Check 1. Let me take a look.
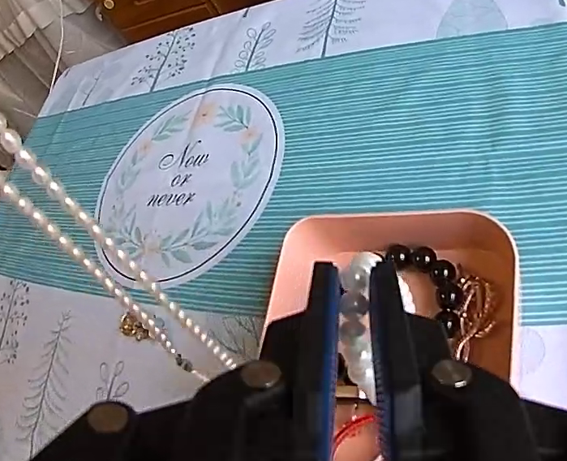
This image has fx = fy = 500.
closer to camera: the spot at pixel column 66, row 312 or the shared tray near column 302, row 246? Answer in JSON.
{"result": "shared tray near column 302, row 246"}

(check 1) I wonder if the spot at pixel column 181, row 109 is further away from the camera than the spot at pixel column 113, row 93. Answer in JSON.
{"result": false}

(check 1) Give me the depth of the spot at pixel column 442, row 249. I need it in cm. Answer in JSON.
{"result_cm": 27.8}

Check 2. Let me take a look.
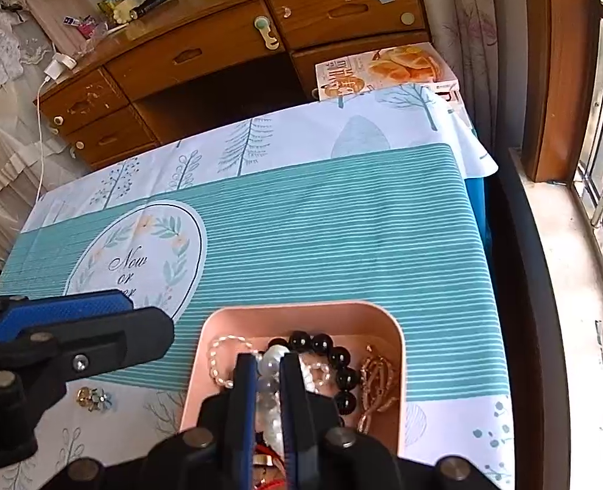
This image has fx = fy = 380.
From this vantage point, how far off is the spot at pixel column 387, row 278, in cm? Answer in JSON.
{"result_cm": 26.6}

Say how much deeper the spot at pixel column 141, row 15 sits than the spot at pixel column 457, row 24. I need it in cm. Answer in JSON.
{"result_cm": 36.3}

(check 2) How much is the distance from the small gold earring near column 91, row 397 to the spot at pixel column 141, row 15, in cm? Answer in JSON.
{"result_cm": 128.1}

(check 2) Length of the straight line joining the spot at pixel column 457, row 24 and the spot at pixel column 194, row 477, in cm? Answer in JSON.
{"result_cm": 91.1}

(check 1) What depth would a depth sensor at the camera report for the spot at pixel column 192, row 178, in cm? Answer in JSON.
{"result_cm": 41.6}

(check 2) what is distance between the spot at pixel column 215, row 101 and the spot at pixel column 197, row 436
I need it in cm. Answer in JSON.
{"result_cm": 121.8}

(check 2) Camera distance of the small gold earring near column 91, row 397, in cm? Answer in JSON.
{"result_cm": 27.8}

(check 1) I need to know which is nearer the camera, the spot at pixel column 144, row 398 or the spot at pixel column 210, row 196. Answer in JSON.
{"result": "spot at pixel column 144, row 398"}

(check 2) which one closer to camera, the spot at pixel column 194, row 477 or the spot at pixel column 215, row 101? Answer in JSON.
{"result": "spot at pixel column 194, row 477"}

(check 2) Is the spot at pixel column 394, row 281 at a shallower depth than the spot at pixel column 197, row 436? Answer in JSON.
{"result": false}

